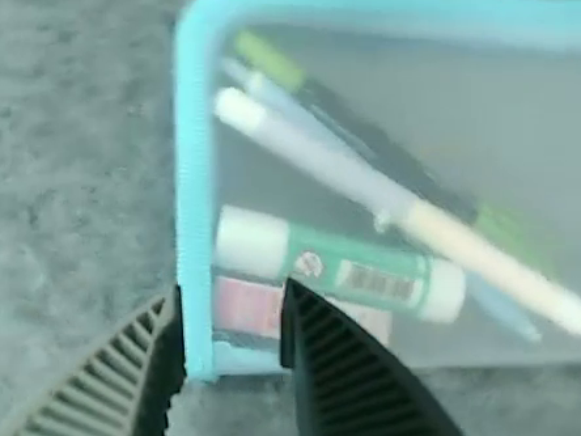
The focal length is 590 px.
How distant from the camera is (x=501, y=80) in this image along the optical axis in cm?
19.9

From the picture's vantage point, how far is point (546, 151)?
0.659ft

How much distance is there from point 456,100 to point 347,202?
0.05m

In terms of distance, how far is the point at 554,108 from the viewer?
202 millimetres

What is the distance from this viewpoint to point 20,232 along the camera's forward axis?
0.608ft

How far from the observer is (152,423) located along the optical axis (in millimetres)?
98

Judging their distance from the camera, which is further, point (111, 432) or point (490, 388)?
point (490, 388)

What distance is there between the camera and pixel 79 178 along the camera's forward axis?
18.8 cm

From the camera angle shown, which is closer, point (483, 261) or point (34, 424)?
point (34, 424)

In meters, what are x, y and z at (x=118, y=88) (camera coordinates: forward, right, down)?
(0.191, -0.056, -0.042)

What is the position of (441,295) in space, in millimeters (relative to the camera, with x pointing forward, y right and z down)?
(185, 46, 24)

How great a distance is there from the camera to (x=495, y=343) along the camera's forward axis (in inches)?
7.70

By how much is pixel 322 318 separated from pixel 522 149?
114 mm

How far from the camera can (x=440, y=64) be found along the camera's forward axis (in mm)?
192

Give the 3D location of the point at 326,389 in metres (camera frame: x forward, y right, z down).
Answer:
(0.098, 0.006, 0.028)

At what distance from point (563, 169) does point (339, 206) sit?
7.8 centimetres

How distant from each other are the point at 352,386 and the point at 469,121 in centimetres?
12.1

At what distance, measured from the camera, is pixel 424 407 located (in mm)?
91

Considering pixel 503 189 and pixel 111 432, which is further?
pixel 503 189

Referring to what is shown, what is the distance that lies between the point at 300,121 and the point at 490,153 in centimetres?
6.3

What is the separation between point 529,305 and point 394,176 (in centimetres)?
5.9
